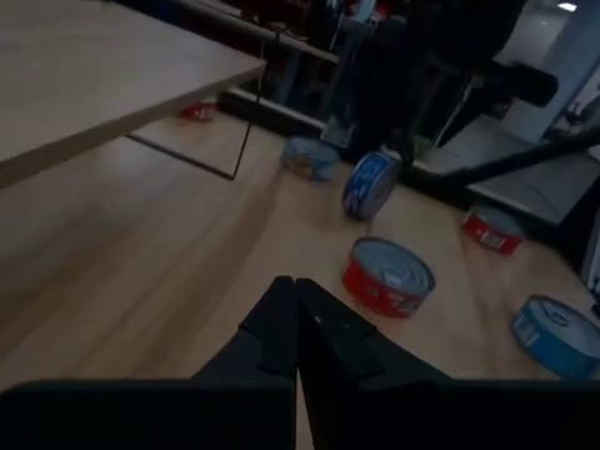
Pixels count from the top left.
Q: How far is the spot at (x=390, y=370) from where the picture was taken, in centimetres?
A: 6.2 centimetres
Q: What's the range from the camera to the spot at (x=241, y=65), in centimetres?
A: 38.6 centimetres
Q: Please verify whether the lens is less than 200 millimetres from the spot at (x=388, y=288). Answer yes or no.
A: no
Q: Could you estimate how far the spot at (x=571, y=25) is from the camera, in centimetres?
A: 442.3 centimetres
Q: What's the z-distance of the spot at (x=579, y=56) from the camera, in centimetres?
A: 446.4 centimetres
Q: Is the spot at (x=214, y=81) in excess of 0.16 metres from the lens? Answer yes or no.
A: yes
